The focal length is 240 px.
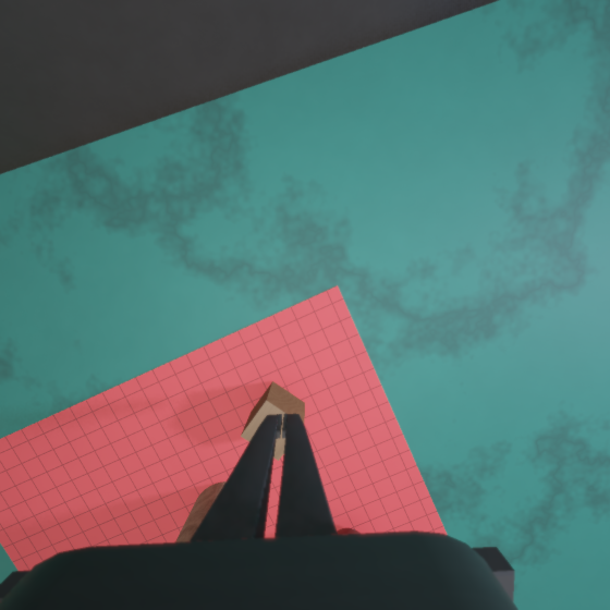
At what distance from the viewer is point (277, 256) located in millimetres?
176

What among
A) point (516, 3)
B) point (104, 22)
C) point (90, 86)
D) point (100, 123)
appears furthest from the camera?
point (100, 123)

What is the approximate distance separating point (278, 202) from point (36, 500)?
30.6cm

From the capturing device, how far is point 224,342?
18.1 cm

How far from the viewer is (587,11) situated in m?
0.16

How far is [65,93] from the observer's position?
33.4 centimetres

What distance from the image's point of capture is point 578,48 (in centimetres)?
16.2

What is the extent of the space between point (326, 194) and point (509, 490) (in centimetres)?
27.4

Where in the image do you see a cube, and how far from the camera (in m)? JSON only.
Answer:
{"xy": [273, 404], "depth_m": 0.155}

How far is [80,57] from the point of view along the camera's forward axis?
298 mm

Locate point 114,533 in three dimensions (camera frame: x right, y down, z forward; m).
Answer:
(-0.156, 0.187, 0.197)

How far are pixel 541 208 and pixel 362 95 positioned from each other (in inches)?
5.94

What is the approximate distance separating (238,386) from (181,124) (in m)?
0.19

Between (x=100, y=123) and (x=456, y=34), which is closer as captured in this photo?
(x=456, y=34)

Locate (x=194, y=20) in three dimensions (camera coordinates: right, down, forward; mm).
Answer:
(-137, -354, 298)

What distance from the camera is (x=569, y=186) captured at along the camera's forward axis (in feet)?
0.56

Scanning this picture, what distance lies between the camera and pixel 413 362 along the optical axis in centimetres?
18.3

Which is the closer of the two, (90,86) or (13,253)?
(13,253)
